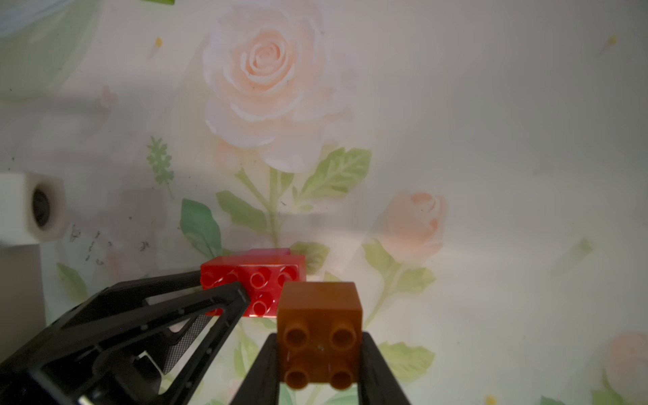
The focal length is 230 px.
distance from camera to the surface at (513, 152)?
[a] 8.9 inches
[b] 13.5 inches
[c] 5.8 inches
[c]
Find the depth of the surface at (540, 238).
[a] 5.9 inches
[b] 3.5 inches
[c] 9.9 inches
[a]
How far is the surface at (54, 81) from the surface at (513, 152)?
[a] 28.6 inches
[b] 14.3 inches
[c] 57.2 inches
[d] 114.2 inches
[b]
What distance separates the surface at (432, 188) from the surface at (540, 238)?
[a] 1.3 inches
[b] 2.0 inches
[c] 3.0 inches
[c]
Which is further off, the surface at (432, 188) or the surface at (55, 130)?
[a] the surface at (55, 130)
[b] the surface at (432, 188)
[a]
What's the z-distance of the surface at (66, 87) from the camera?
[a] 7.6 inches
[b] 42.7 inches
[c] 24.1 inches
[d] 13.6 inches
[a]
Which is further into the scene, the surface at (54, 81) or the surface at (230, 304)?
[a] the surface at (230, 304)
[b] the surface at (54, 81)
[b]
